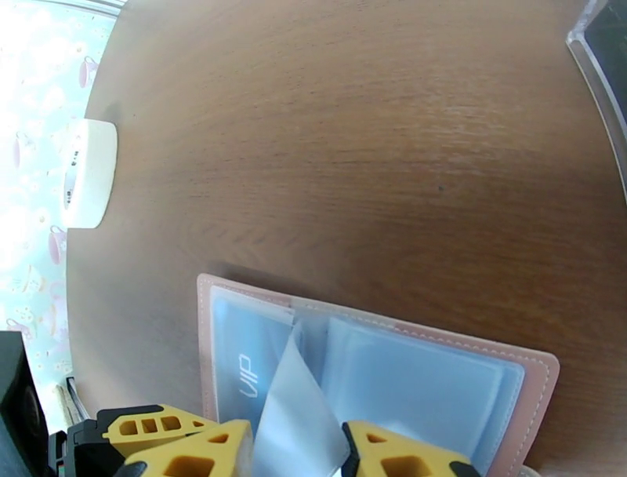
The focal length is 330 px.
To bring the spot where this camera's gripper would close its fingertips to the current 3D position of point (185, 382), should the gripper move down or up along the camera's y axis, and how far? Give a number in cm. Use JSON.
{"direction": "down", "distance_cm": 2.9}

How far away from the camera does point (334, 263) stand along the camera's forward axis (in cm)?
12.3

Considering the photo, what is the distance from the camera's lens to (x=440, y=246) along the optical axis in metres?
0.099

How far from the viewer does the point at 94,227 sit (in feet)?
0.959

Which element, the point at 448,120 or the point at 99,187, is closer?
the point at 448,120

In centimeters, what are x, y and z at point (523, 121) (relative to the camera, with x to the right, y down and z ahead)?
(6.7, -4.3, 7.9)

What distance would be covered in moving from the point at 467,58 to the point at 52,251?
1.946 feet

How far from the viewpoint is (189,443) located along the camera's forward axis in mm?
69

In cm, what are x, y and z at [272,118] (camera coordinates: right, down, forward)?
(-1.6, -6.4, 14.0)

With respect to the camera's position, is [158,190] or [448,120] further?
[158,190]

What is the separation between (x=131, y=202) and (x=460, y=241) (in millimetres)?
234

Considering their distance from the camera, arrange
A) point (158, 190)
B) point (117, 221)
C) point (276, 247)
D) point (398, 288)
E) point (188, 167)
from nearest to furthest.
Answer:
point (398, 288)
point (276, 247)
point (188, 167)
point (158, 190)
point (117, 221)

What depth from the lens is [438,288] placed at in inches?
3.92

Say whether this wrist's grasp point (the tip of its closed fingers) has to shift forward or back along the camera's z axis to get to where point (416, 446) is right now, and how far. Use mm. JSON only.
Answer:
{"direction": "back", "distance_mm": 20}

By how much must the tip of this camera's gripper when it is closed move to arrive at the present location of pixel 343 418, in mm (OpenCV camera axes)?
(11, 12, 27)

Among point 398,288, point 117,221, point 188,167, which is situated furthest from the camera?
point 117,221

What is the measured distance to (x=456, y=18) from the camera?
0.087m

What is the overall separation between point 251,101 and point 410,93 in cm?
8.2

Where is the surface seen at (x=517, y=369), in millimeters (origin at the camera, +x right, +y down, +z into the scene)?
(64, 34, 81)

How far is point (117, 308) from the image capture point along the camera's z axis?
251mm

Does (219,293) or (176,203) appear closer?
(219,293)

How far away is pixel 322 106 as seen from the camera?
0.124 metres

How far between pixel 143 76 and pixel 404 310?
28.8 centimetres

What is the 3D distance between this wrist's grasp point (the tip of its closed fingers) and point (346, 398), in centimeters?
2.9

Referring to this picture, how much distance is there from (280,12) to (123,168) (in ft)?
0.616

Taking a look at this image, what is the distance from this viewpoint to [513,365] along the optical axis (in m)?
0.082

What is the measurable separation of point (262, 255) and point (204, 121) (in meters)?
0.091
